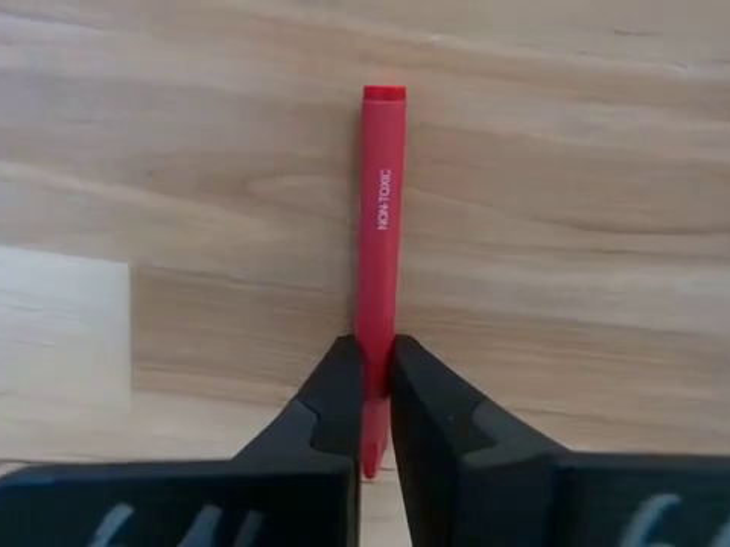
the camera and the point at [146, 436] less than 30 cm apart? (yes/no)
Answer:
Yes.
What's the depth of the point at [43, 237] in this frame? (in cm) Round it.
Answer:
Roughly 10 cm.
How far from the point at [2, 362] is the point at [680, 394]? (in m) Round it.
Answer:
~0.15 m
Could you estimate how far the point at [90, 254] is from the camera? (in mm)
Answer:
98 mm.
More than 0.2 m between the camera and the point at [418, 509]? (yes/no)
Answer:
No.
